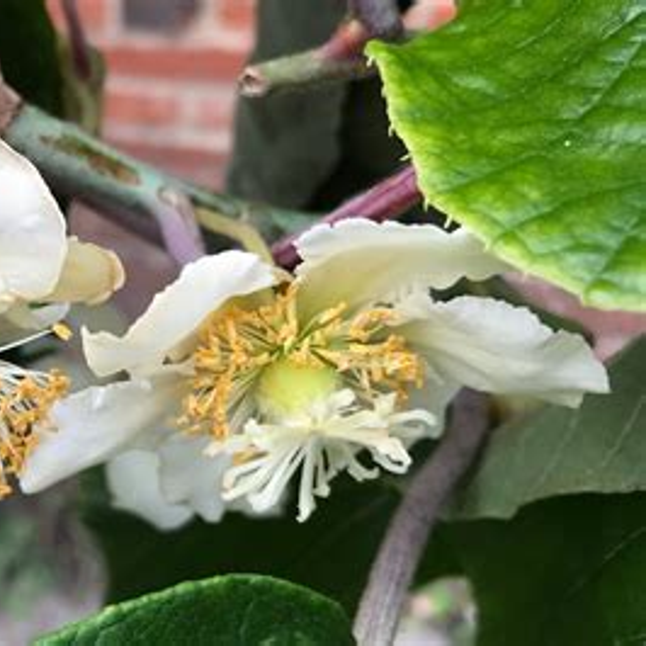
Along whichever side is longest, how long is the kiwi flower near (297, 372)? (Unit: centimeters)

5.5 centimetres.

So how far away from us is the kiwi flower near (297, 372) in this picture? (Unit: centimeters)

26.2 centimetres.

